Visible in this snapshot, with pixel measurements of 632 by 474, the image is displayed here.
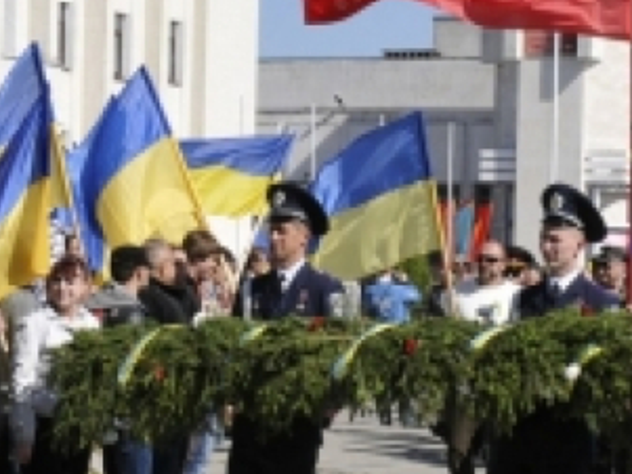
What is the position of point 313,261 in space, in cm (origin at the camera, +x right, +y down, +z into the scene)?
(-1, 15, 1747)

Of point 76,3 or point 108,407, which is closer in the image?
point 108,407

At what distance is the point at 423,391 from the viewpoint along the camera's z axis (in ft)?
41.0

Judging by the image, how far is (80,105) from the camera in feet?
216

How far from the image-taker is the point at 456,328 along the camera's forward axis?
41.3ft

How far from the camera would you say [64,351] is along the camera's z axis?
13.4 metres

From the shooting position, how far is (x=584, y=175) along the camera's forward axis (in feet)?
242

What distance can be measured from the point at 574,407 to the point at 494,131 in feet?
212

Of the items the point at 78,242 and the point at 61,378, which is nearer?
the point at 61,378

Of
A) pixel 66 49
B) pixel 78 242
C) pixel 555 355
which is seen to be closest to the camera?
pixel 555 355

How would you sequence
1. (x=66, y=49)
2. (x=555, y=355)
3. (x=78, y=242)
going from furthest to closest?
(x=66, y=49) > (x=78, y=242) > (x=555, y=355)

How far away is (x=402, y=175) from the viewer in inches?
663

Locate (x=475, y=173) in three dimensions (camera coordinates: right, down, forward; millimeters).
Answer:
(4258, -1711, 76835)

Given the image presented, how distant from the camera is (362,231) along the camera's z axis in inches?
679

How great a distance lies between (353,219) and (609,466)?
2.29m

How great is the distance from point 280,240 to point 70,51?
50.9 m

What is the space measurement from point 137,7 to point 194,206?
4764 cm

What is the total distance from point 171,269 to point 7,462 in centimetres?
223

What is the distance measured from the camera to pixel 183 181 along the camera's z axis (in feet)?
67.0

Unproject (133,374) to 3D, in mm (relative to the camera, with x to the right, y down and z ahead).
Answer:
(-833, 627, 13167)

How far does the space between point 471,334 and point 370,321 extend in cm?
61

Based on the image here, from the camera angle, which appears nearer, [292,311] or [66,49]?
[292,311]

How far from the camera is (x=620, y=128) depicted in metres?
75.0
